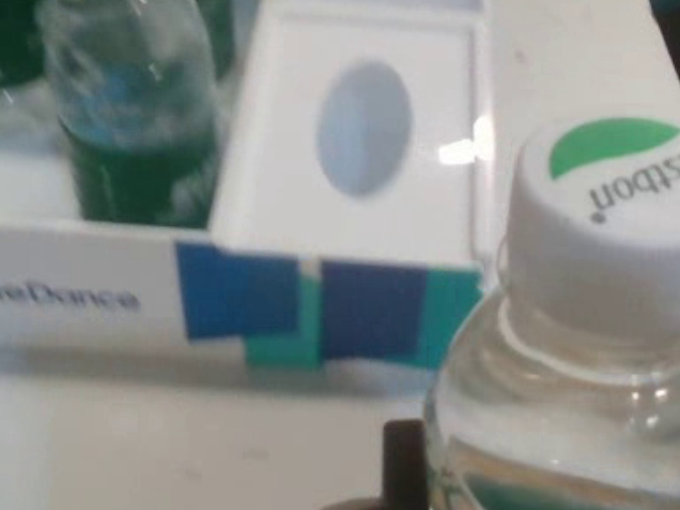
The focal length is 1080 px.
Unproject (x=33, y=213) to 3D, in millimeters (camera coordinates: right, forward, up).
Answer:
(-144, 516, 20)

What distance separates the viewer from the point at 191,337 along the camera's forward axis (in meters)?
0.453

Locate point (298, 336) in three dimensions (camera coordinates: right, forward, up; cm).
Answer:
(-1.7, 44.7, -3.4)

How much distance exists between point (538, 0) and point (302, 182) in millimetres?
282

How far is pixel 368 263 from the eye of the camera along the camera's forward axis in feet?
1.345

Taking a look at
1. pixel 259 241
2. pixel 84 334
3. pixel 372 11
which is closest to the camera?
pixel 259 241

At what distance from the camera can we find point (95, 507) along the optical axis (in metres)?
0.415

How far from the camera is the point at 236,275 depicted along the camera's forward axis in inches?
16.56

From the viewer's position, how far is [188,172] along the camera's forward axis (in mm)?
431

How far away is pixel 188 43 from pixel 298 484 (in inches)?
6.87

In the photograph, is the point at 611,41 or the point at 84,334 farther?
the point at 611,41

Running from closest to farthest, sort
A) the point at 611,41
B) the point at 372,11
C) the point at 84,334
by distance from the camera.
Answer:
the point at 84,334, the point at 372,11, the point at 611,41

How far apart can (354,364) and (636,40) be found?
29.2 centimetres

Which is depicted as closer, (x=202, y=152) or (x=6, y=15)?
(x=202, y=152)

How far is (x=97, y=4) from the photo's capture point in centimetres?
38.1

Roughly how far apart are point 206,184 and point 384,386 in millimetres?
113

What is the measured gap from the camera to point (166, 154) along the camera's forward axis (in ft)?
1.378

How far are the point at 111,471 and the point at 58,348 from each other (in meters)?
0.067

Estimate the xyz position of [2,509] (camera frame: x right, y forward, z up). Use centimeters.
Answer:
(-12.8, 41.3, -9.7)

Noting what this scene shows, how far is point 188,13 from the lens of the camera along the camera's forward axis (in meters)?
0.401

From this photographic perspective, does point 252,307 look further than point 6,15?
No

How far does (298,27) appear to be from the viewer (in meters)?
0.496

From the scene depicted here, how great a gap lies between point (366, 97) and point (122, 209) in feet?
0.388
